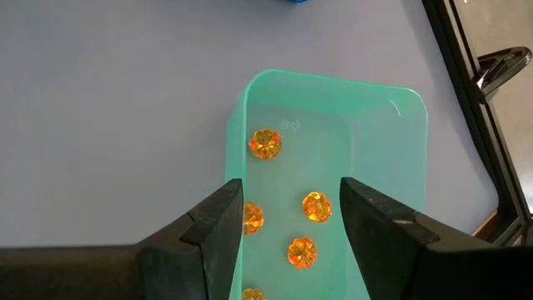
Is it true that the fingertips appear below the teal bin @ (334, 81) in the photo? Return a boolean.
True

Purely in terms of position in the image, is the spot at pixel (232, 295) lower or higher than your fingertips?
Lower

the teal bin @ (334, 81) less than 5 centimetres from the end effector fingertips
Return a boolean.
False

